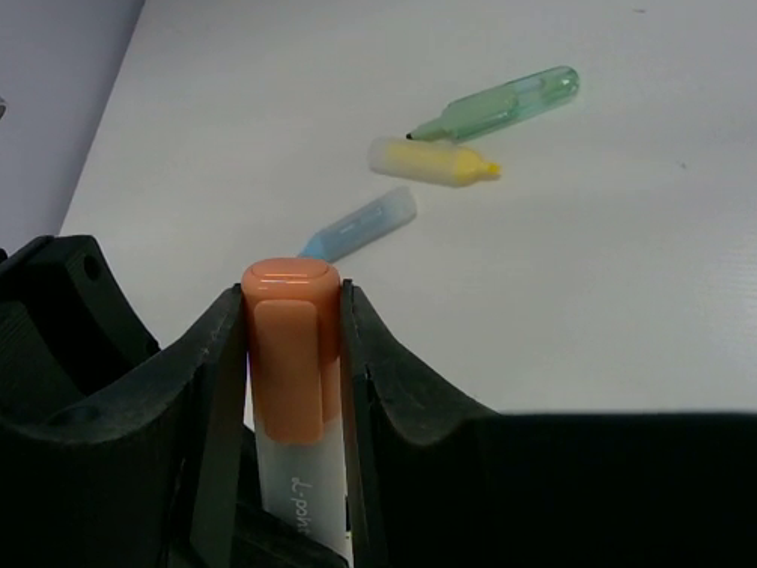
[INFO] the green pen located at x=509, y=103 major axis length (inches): 4.5
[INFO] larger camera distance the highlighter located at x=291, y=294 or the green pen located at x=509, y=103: green pen
